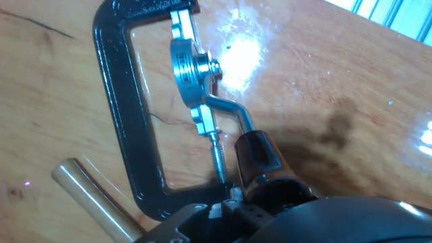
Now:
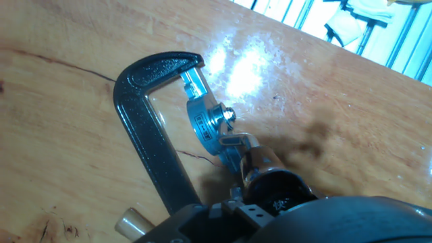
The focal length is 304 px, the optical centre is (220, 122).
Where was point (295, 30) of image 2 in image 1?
out of view
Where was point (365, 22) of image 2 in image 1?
out of view
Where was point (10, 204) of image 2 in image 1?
out of view
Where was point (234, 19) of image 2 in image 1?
out of view
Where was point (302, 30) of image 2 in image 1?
out of view
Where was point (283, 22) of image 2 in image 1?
out of view
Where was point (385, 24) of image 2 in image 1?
out of view
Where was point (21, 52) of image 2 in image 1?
out of view
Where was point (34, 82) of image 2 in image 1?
out of view
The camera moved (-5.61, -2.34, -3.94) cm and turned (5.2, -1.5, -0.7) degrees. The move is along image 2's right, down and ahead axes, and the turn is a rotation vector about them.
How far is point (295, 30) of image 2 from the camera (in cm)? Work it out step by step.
Same point in image 1: out of view, so can't triangulate
Depth ≈ 42.3 cm
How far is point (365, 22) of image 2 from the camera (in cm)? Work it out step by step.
Same point in image 1: out of view, so can't triangulate
Depth ≈ 42.0 cm
